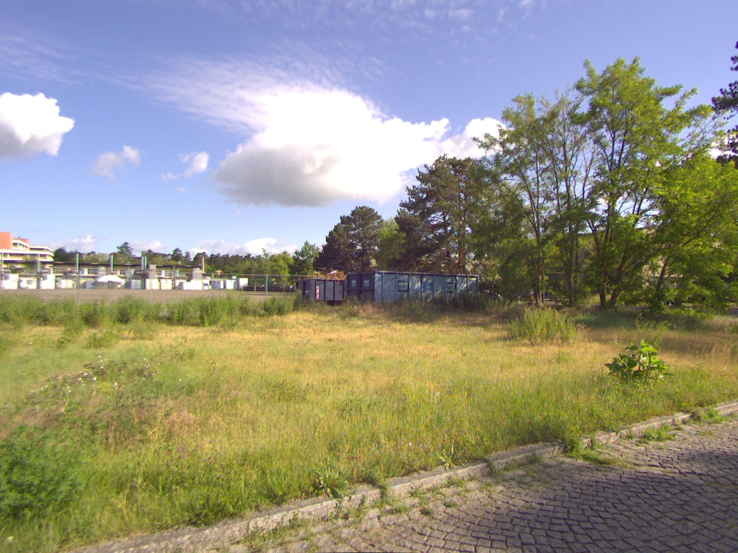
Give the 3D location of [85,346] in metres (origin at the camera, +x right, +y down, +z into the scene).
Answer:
(-5.84, 1.40, 9.35)

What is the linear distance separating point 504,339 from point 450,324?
330 centimetres

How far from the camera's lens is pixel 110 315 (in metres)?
13.4

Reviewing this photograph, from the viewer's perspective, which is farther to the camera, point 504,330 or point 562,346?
point 504,330

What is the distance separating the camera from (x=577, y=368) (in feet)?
22.8

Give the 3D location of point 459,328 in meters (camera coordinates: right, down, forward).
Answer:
(2.63, 1.46, 13.21)

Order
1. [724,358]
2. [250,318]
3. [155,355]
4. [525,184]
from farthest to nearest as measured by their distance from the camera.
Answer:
[525,184] > [250,318] > [724,358] > [155,355]

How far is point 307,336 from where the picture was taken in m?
11.3

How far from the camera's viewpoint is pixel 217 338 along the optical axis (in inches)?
431

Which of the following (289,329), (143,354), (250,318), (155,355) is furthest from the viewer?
(250,318)

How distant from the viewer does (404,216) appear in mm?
57660

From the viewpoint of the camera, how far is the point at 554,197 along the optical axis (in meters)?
20.4

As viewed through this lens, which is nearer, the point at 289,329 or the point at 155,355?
the point at 155,355

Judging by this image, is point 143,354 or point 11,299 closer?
point 143,354

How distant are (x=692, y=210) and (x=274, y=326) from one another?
1549 centimetres

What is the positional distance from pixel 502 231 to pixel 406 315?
6926mm

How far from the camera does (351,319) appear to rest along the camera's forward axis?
15.0 m

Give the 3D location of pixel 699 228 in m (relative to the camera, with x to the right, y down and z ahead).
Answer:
(12.39, -1.73, 17.02)

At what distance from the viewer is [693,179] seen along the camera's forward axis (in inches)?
626

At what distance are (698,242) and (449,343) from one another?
13.5 metres

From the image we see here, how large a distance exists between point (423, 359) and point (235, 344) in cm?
411

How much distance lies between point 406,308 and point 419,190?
46.0 m

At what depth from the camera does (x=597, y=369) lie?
6949 millimetres
